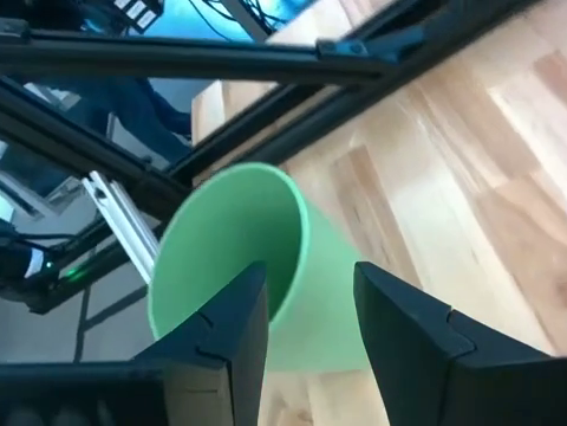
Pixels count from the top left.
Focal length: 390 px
the green cup separation from fingertips (cm) ... 9
